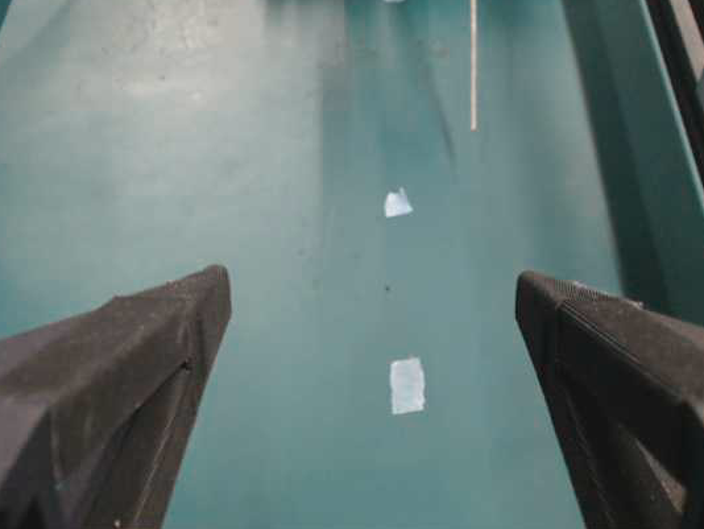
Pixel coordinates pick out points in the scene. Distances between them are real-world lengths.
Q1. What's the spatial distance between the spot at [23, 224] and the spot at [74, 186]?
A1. 2.3 centimeters

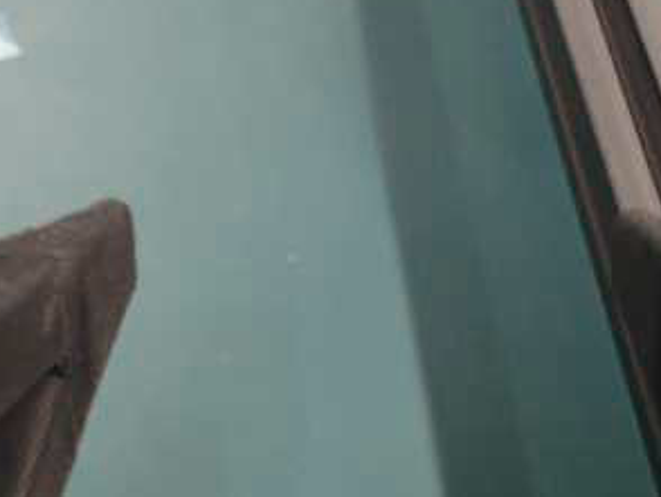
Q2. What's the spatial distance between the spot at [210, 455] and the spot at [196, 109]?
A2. 7.5 centimeters

